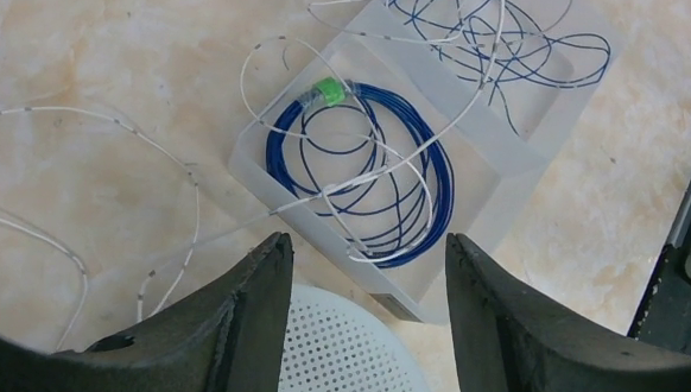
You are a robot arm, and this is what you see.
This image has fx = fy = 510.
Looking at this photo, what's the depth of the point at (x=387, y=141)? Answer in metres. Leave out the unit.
0.385

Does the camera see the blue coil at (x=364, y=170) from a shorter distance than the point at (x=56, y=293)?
no

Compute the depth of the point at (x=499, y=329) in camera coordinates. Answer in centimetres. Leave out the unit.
8.5

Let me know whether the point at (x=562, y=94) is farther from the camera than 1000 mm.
no

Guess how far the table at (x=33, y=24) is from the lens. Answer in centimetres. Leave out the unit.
32.9

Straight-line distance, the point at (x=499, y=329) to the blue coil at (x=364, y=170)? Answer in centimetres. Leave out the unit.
29.1

